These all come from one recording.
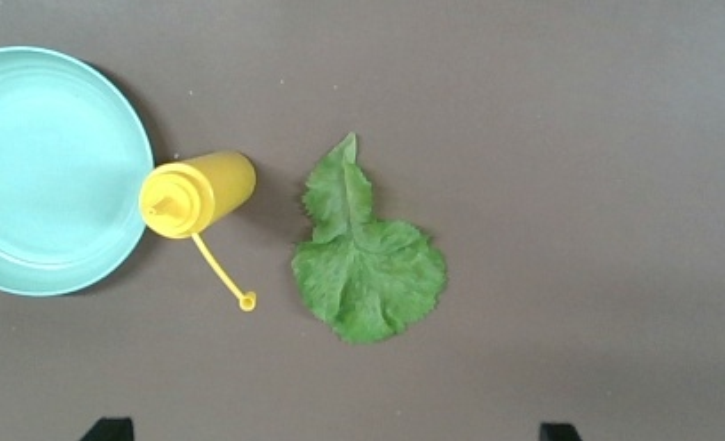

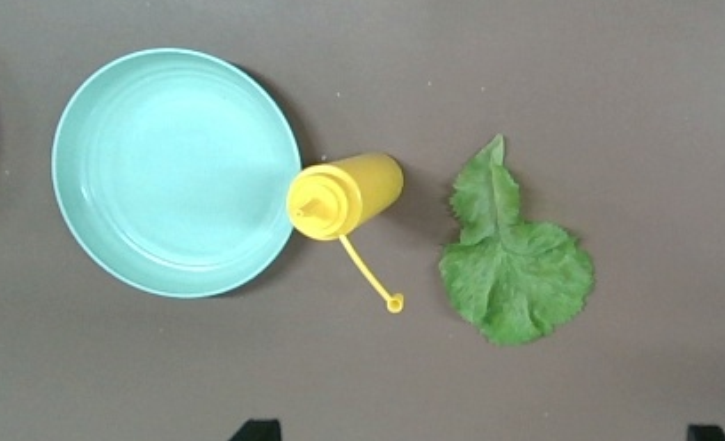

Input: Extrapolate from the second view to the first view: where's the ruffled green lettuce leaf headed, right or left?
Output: Left.
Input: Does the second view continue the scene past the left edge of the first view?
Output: Yes.
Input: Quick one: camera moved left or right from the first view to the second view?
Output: Left.
